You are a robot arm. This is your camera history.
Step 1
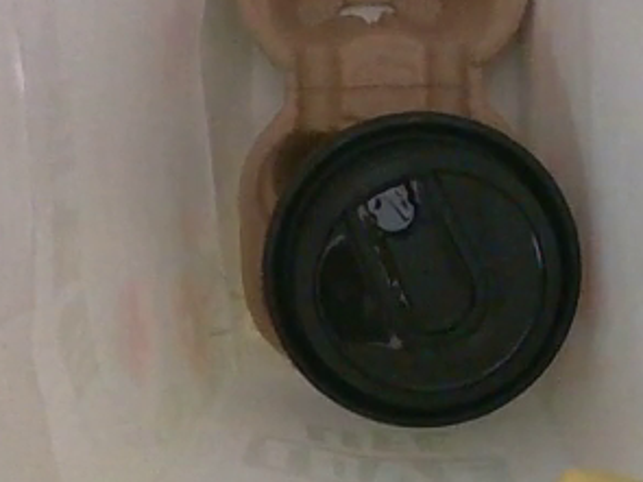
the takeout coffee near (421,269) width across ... 8 centimetres
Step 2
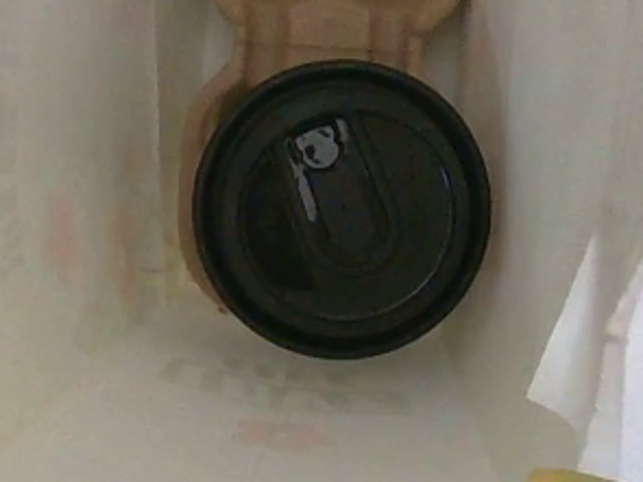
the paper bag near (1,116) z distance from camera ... 19 centimetres
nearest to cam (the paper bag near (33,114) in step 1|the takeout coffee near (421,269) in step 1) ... the paper bag
